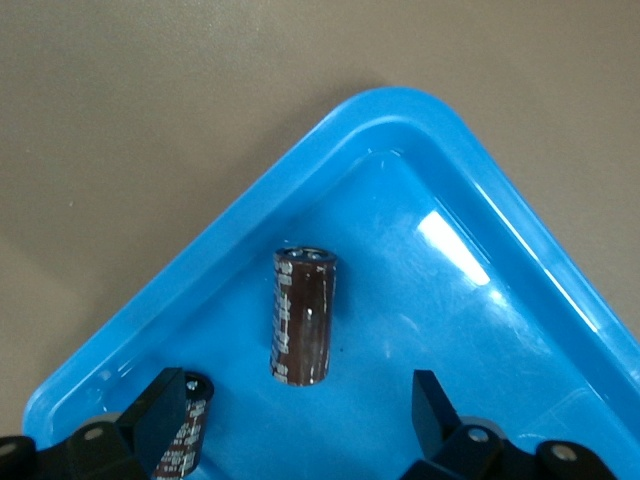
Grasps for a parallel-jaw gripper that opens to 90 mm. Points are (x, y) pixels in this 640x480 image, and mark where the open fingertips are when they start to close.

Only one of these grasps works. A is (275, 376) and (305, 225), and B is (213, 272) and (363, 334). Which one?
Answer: A

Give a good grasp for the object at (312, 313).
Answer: [[256, 303], [354, 310]]

